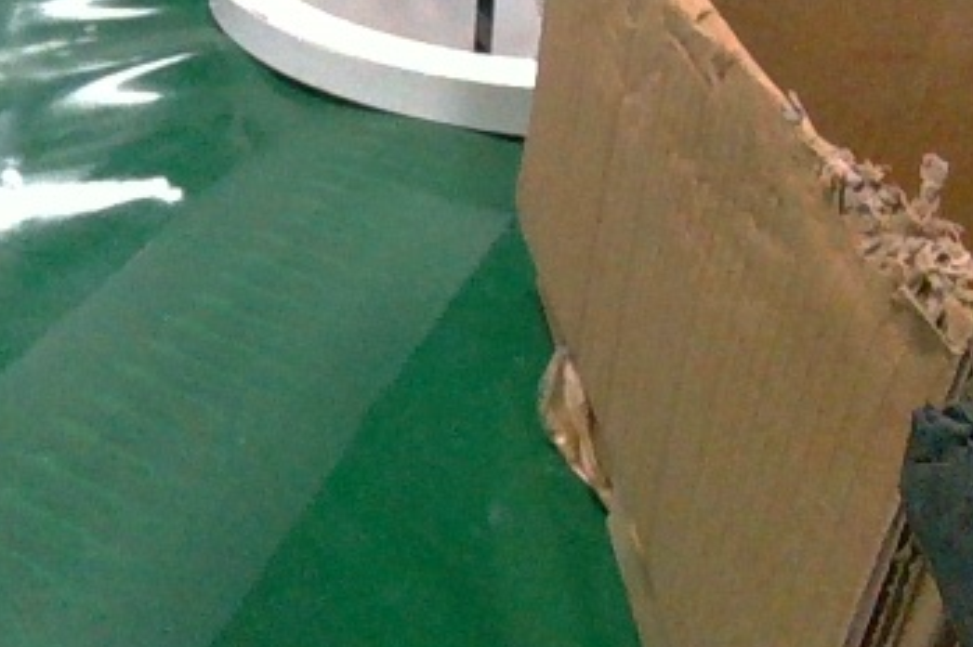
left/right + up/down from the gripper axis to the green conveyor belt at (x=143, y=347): left by 10.5 centimetres; down by 23.4 centimetres
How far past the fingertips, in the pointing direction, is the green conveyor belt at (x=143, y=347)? 31.6 centimetres
